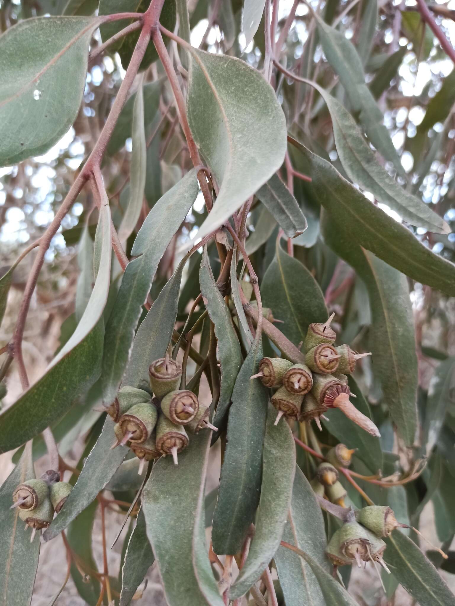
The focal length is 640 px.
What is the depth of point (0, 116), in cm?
26.5
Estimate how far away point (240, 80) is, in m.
0.254
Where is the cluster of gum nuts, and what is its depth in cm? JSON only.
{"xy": [314, 379], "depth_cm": 23.3}
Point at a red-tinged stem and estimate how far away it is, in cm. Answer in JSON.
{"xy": [181, 111], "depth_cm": 28.8}
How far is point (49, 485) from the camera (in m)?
0.265
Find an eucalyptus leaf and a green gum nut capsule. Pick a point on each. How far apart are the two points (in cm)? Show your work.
Eucalyptus leaf: pixel (142, 279), depth ≈ 22.4 cm
Green gum nut capsule: pixel (170, 437), depth ≈ 21.7 cm
Gap across the image ≈ 5.5 cm
Depth gap = 22.4 - 21.7 = 0.7 cm
Total distance = √(gap across the image² + depth gap²) = √(5.5² + 0.7²) = 5.5 cm
